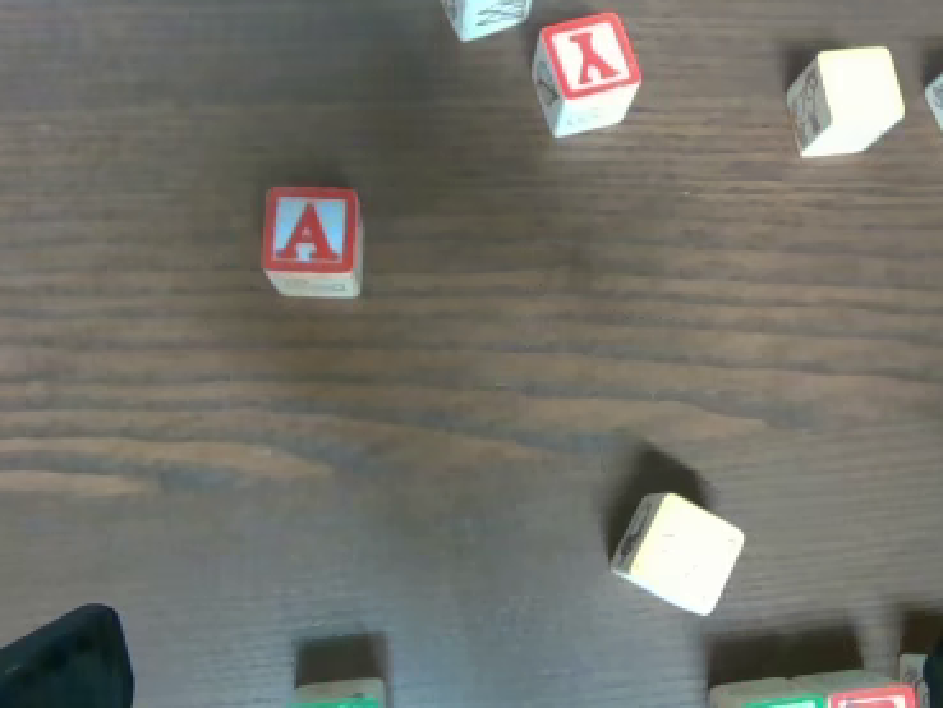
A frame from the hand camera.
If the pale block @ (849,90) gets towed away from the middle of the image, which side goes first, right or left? right
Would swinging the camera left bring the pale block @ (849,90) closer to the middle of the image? no
